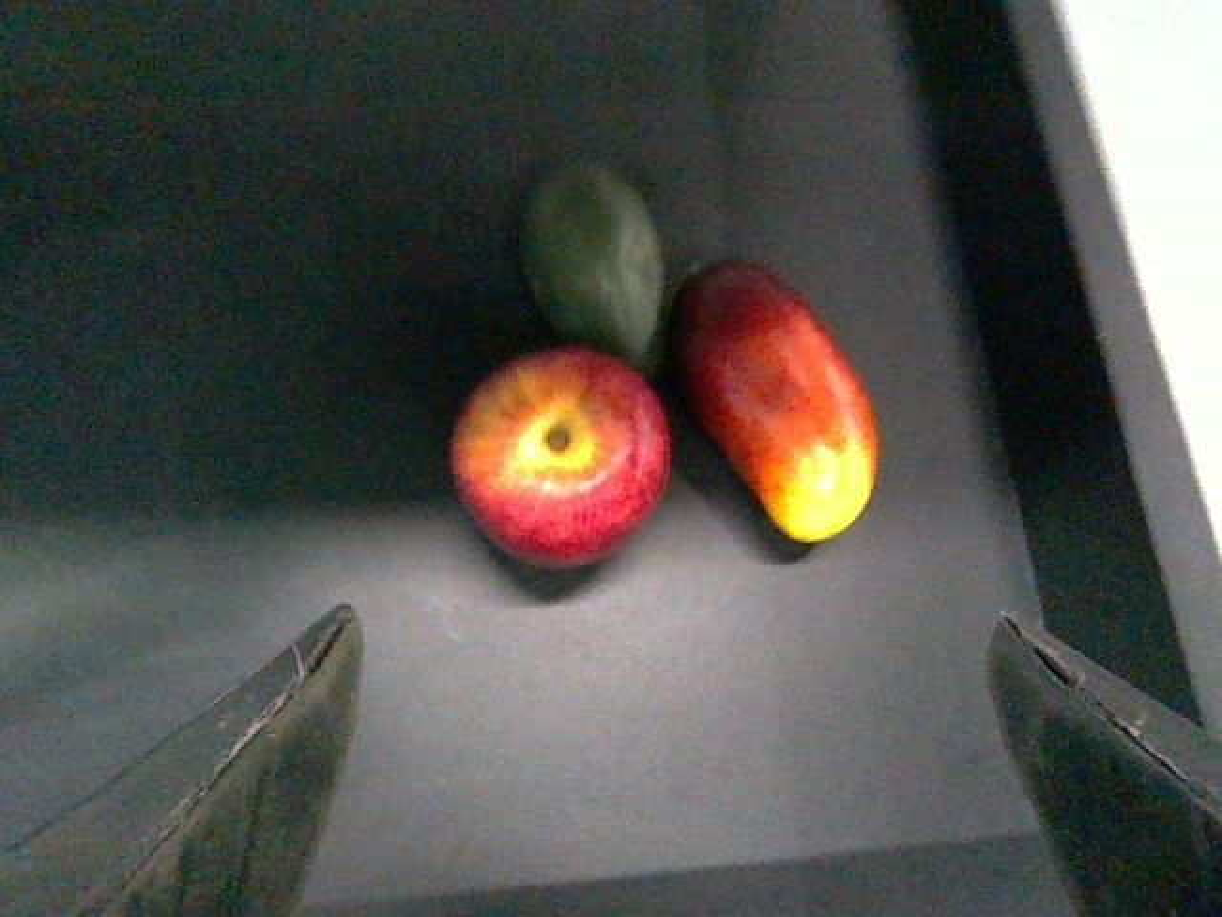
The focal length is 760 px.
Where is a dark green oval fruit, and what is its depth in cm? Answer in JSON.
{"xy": [594, 256], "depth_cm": 30.2}
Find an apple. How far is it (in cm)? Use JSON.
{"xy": [560, 453], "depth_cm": 26.0}
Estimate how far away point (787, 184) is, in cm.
38.0
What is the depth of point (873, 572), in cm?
32.6
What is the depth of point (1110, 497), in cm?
29.3
